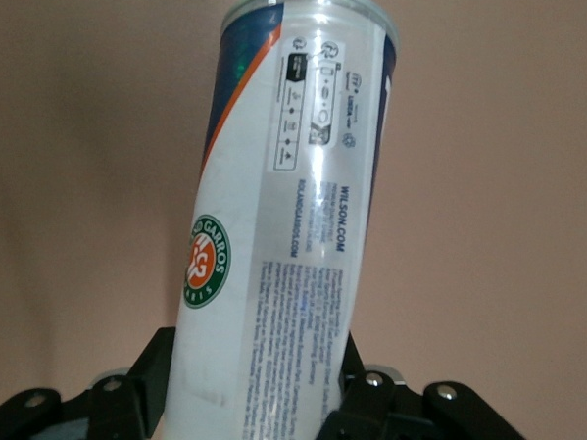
fingertips to the can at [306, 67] ... 11 centimetres.
